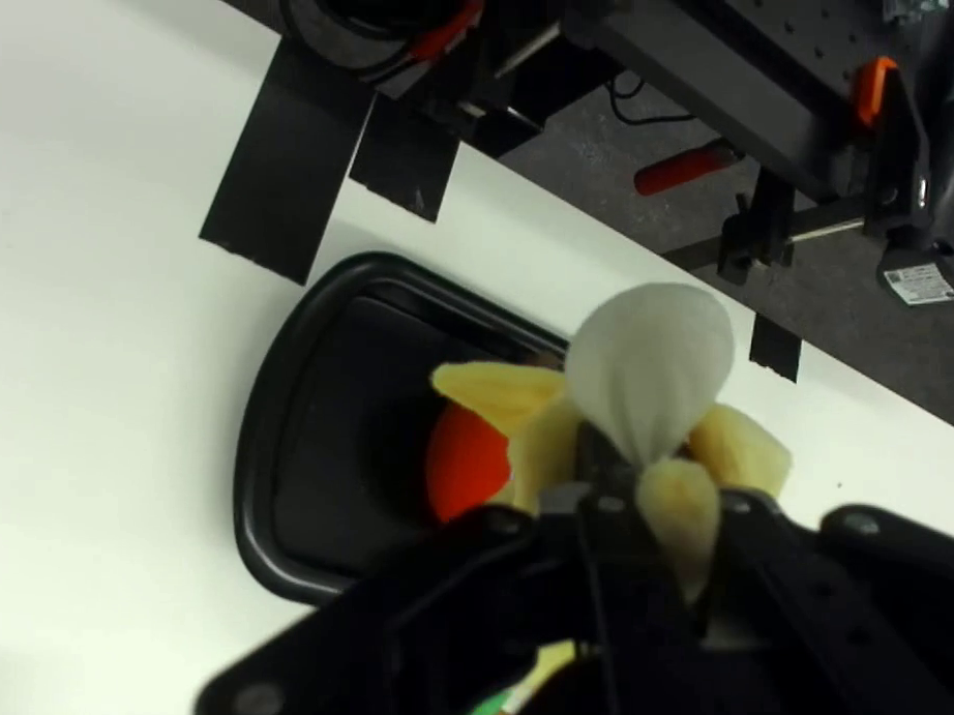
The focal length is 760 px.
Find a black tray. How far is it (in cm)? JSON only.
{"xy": [346, 405], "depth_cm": 34.3}
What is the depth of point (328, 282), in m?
0.330
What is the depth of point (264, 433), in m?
0.303
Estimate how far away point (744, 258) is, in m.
0.479
